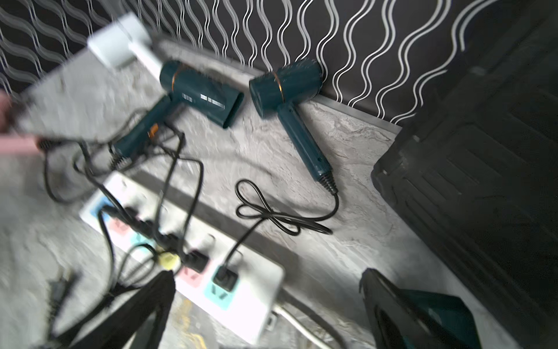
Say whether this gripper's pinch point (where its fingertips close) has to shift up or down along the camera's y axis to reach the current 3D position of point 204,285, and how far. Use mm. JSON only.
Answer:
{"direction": "down", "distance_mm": 74}

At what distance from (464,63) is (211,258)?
290 mm

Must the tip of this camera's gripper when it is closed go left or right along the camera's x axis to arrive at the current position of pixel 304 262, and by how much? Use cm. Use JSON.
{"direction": "right", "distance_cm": 4.0}

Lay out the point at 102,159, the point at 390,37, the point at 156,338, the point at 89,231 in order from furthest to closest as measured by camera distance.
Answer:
the point at 102,159 → the point at 89,231 → the point at 390,37 → the point at 156,338

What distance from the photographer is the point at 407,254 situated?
249 mm

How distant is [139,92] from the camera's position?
426mm

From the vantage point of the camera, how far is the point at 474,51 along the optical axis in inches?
5.10

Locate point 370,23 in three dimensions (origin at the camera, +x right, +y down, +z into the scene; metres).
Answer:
(0.138, -0.188, 0.267)

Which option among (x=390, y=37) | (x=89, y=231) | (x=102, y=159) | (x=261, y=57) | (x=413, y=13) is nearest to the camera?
(x=413, y=13)

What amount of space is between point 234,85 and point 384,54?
0.885 ft

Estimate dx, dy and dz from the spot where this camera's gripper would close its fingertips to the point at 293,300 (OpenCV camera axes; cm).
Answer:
(2.4, 9.7, 14.5)

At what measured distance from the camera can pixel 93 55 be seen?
50.1 centimetres

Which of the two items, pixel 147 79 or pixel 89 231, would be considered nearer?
pixel 89 231

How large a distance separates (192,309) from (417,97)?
1.387 ft

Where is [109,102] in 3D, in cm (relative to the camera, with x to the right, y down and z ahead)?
(-34.7, -13.8, 42.1)

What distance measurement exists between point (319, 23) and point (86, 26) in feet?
2.197

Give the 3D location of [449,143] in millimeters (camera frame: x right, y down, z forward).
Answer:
(163, -23, 177)

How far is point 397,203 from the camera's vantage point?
0.823 ft

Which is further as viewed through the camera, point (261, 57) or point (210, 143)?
point (261, 57)

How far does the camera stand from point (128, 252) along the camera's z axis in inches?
10.83

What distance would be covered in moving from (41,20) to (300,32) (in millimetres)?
646

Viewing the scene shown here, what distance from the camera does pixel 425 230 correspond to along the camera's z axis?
0.786ft

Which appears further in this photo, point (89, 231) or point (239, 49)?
point (239, 49)

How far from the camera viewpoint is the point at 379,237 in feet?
0.852

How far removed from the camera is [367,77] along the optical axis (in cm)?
32.3

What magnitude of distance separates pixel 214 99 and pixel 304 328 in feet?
1.059

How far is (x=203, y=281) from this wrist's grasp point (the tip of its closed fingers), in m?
0.176
